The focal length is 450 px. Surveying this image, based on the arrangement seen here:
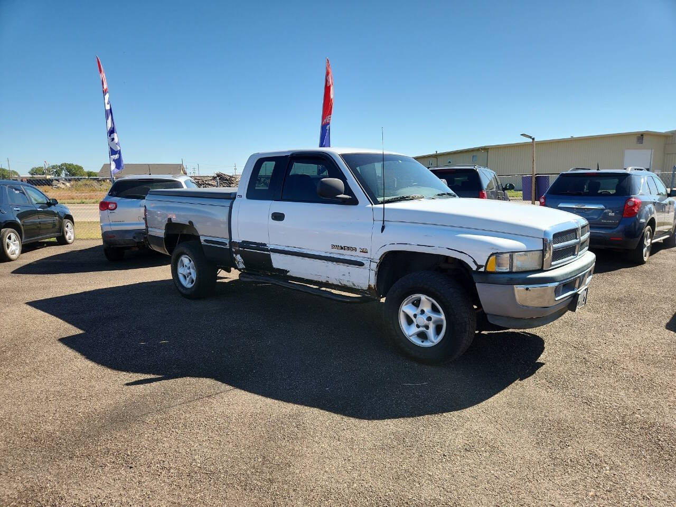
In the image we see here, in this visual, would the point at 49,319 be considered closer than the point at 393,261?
No

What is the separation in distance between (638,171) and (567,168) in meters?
33.5

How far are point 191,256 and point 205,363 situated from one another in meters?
2.47

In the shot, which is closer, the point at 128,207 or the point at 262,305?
the point at 262,305

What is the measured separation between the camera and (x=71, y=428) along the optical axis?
318 centimetres

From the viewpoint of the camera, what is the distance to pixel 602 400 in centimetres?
351

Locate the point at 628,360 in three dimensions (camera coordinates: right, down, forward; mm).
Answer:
(2757, 1016, 4234)

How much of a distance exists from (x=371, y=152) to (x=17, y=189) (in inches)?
387

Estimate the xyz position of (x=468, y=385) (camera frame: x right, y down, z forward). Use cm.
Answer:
(110, 111, 375)

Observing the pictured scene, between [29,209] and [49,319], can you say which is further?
[29,209]

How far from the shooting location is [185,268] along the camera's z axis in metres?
6.55

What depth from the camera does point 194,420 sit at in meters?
3.24

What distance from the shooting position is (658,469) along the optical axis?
2.66 metres

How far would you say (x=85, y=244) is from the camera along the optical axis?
1224 centimetres

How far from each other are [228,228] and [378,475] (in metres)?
3.93

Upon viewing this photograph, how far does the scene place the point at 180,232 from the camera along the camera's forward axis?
6609 millimetres

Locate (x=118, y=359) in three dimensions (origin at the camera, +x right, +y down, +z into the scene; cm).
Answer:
(-214, 103, 436)

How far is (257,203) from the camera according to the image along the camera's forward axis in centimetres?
548

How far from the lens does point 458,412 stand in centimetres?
333

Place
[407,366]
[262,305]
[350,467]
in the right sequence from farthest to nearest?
[262,305], [407,366], [350,467]

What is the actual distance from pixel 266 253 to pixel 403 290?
196 cm

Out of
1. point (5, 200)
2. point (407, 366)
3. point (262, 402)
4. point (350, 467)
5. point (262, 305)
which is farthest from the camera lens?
point (5, 200)

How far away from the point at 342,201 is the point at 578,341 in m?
2.91
